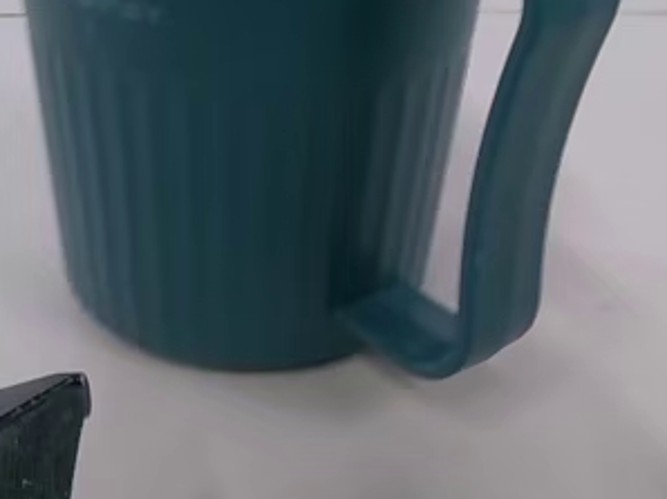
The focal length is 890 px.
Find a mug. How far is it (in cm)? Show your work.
Position in the image: (238, 86)
Edge pixels: (41, 98), (578, 98)
Size in pixels = 578 - 41 = 537 px
Actual size: about 8.5 cm
Depth = focal length * actual size / size in pixels = 890 * 8.5 / 537 = 14.1 cm
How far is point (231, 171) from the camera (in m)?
0.139
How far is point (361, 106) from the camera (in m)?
0.135
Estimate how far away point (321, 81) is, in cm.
13.0
